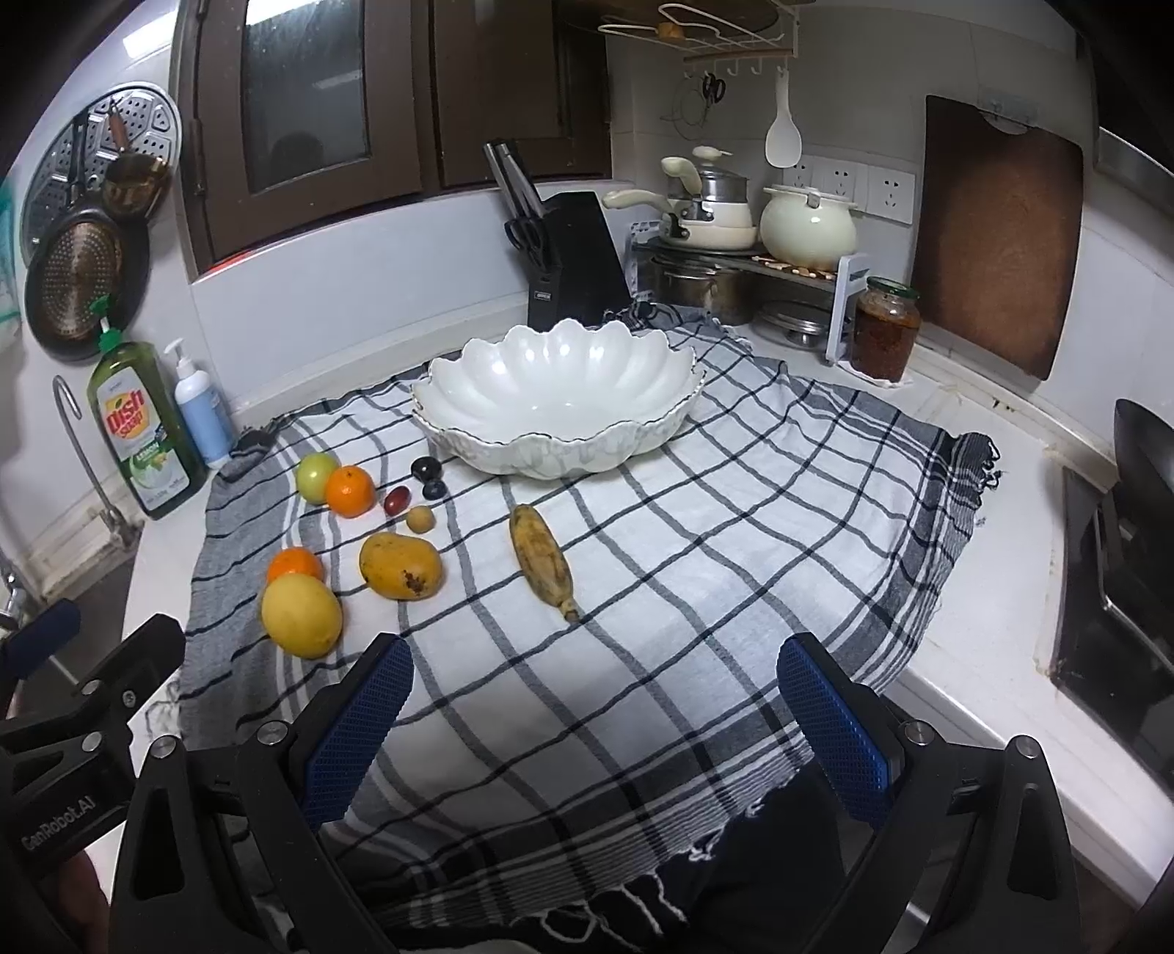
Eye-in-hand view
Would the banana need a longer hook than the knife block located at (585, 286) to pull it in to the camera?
No
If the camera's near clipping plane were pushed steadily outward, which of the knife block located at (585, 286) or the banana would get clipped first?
The banana
